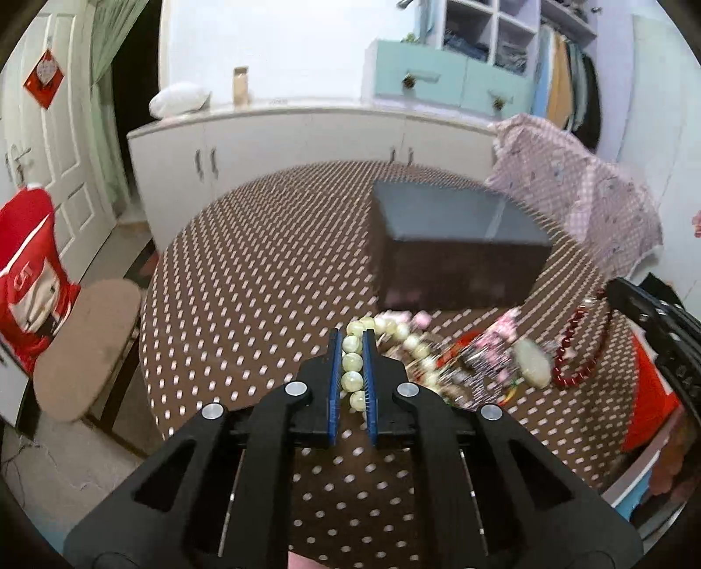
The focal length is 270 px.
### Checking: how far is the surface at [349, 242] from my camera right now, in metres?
Roughly 0.269 m

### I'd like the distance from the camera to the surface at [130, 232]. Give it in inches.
Roughly 59.4 in

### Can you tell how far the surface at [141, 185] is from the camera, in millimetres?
Roughly 888 mm

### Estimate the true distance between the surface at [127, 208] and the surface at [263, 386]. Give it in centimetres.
Roughly 252.1 cm

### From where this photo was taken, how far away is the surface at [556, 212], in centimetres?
Roughly 70.5 cm

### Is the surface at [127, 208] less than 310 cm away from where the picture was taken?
Yes

